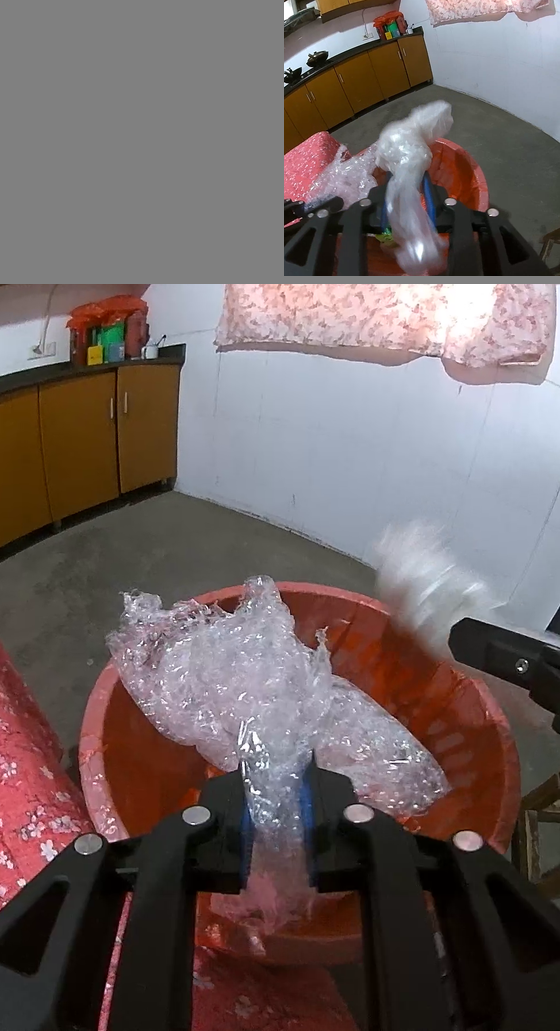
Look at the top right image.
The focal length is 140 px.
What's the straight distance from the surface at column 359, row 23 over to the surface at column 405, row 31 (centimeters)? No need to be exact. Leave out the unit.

70

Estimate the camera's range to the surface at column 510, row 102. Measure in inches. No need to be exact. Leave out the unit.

41

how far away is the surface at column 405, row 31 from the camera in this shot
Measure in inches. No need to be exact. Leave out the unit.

61

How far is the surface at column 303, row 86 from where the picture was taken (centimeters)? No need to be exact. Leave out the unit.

106

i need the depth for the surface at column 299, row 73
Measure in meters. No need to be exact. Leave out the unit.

1.12

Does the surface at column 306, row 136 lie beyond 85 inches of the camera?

No.

